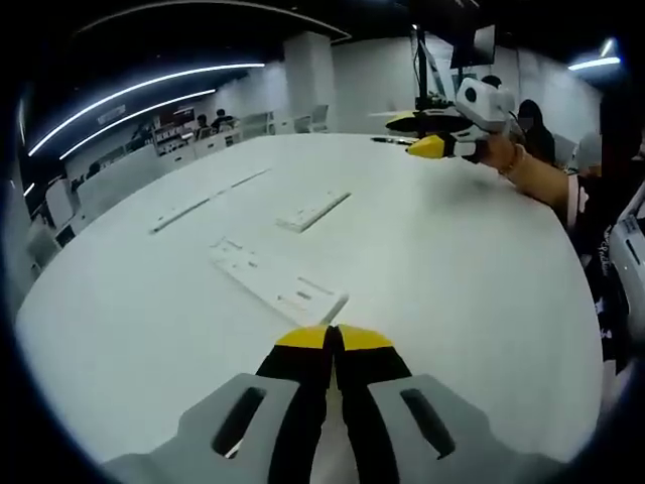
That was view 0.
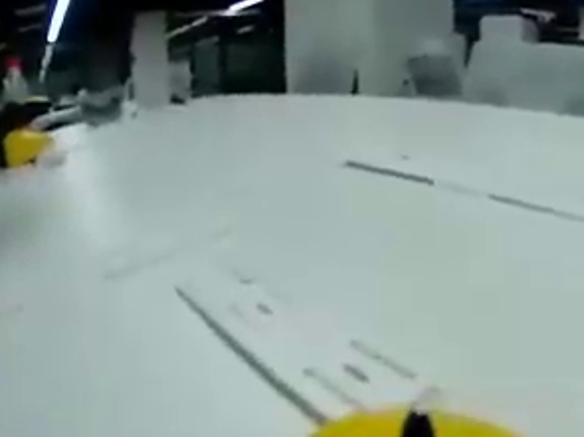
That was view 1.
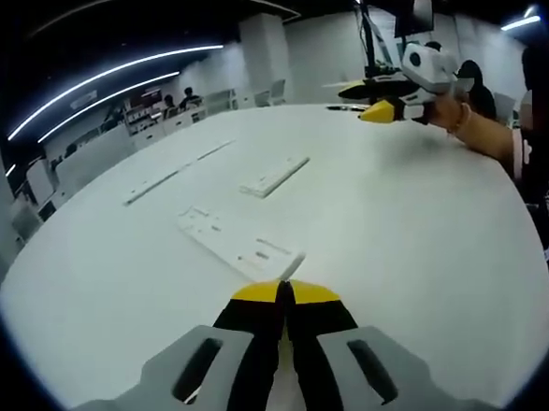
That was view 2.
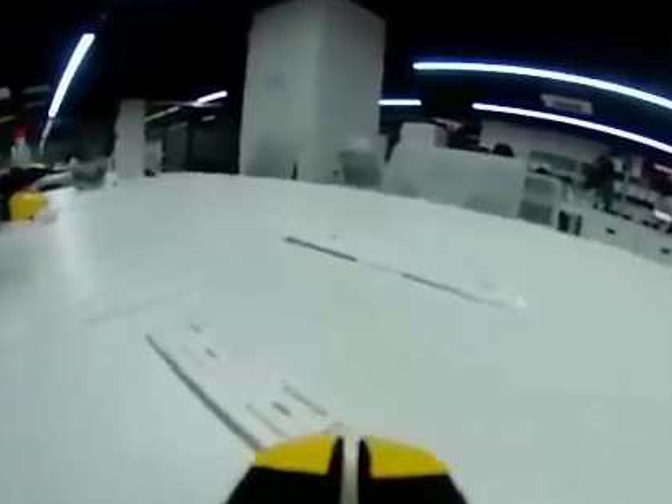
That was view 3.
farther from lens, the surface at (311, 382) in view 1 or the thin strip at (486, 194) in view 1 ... The thin strip at (486, 194) in view 1
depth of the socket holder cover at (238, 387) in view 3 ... 155 millimetres
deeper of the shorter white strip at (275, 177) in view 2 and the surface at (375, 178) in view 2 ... The shorter white strip at (275, 177) in view 2
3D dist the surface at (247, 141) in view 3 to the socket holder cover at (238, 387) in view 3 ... 3728 millimetres
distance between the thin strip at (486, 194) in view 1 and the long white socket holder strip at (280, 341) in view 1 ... 223 millimetres
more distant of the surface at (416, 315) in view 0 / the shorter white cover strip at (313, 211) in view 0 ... The shorter white cover strip at (313, 211) in view 0
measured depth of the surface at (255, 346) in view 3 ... 193 millimetres
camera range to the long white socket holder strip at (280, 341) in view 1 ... 168 millimetres
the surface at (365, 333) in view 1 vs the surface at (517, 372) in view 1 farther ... The surface at (365, 333) in view 1
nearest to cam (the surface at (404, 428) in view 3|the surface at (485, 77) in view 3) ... The surface at (404, 428) in view 3
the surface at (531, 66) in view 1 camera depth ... 870 millimetres
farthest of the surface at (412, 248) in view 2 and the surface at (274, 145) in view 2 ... The surface at (274, 145) in view 2
